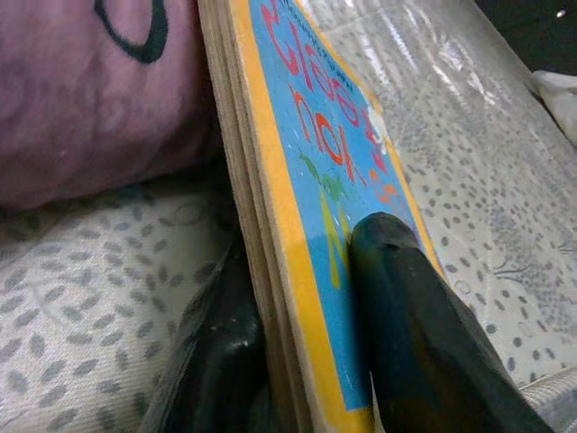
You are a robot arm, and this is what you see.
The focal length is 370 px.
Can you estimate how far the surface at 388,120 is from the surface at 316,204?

about 7.2 inches

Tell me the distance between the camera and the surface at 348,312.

about 2.9 inches

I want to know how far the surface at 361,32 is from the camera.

about 12.1 inches

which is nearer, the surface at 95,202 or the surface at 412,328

the surface at 412,328

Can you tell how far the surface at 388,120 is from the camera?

about 9.7 inches

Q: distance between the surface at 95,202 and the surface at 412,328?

about 3.6 inches

